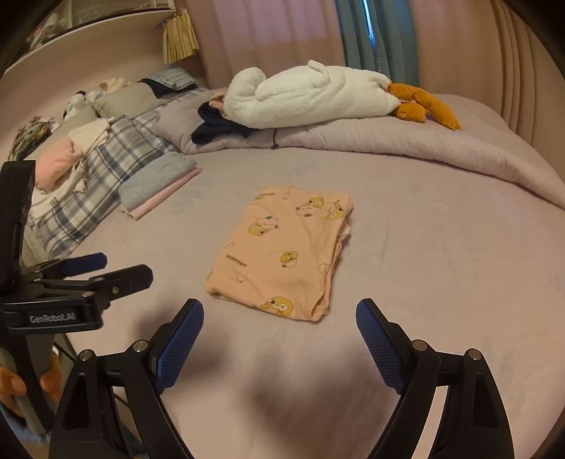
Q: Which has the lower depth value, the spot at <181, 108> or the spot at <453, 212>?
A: The spot at <453, 212>
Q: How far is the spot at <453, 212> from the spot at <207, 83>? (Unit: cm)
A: 156.0 centimeters
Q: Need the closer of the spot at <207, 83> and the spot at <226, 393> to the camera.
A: The spot at <226, 393>
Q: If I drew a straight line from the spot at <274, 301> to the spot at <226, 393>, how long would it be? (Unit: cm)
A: 12.1 centimeters
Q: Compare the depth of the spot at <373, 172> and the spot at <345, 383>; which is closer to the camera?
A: The spot at <345, 383>
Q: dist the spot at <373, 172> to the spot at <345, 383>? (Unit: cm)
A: 39.9 centimeters
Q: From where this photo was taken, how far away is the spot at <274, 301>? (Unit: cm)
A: 24.0 centimeters
